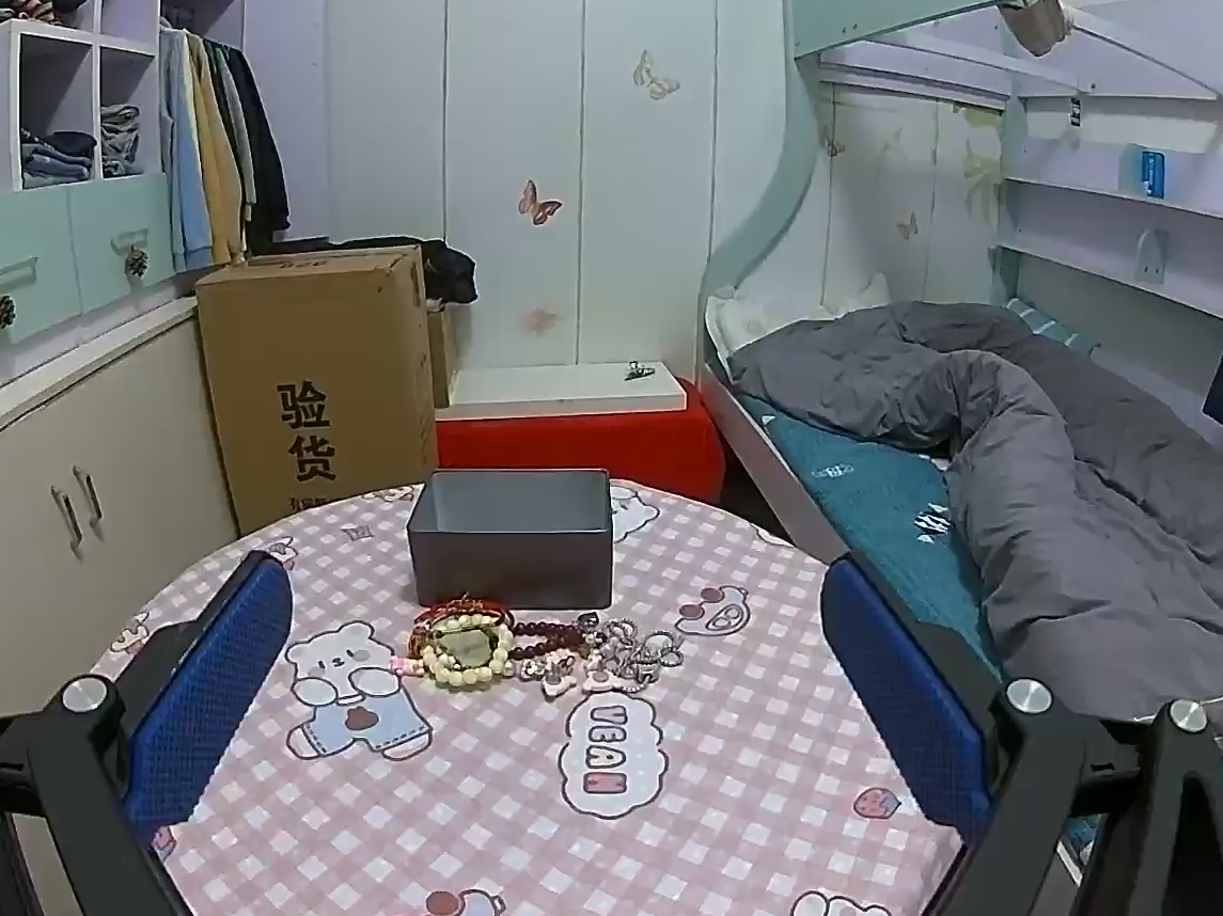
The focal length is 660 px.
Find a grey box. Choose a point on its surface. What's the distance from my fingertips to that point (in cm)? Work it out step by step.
Where the fingertips would meet: at (558, 554), depth ~ 12.9 cm
Grey box: at (516, 537), depth ~ 43.7 cm
Ahead = object depth - fingertip depth = 43.7 - 12.9 = 30.8 cm
Right of the fingertips ~ -2.6 cm
Down from the fingertips ~ 7.5 cm
Total distance = sqrt(ahead**2 + right**2 + down**2) = sqrt(30.8**2 + (-2.6)**2 + 7.5**2) = 31.8 cm
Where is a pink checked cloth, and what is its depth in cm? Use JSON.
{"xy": [427, 874], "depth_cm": 24.6}
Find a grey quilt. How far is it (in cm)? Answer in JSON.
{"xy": [1063, 504], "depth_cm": 71.3}
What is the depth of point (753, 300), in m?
1.979
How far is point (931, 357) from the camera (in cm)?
140.7
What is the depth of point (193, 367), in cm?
122.4
